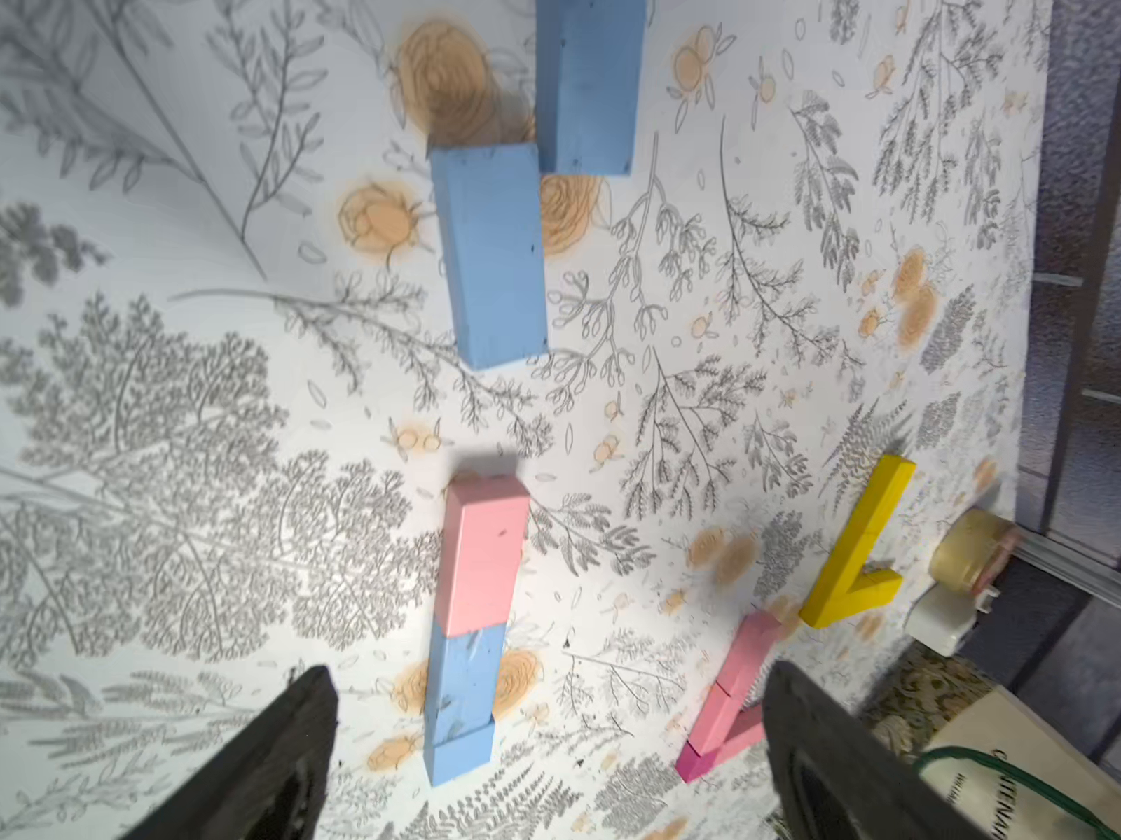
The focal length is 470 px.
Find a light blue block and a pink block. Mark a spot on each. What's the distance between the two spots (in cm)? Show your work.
Light blue block: pixel (487, 179), depth ≈ 13.2 cm
Pink block: pixel (487, 502), depth ≈ 17.6 cm
Gap across the image ≈ 9.2 cm
Depth gap = 17.6 - 13.2 = 4.4 cm
Total distance = sqrt(gap across the image^2 + depth gap^2) = sqrt(9.2^2 + 4.4^2) = 10.2 cm
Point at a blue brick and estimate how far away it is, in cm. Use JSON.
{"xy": [464, 660], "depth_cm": 20.0}
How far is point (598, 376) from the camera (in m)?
0.198
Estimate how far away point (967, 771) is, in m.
0.541
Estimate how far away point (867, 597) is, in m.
0.437
